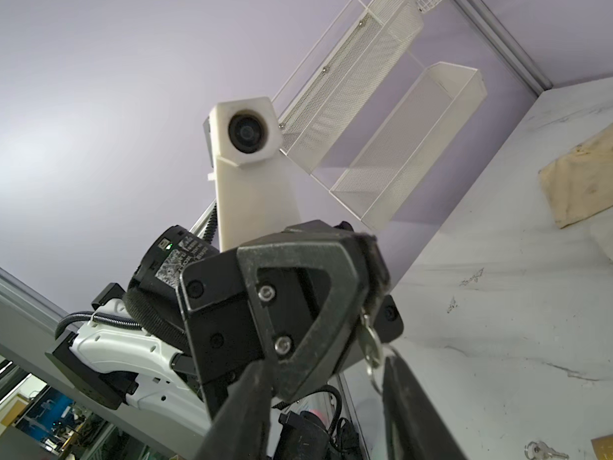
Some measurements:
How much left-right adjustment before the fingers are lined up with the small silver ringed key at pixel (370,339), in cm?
1.6 cm right

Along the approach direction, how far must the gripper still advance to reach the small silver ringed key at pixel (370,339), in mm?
around 12 mm

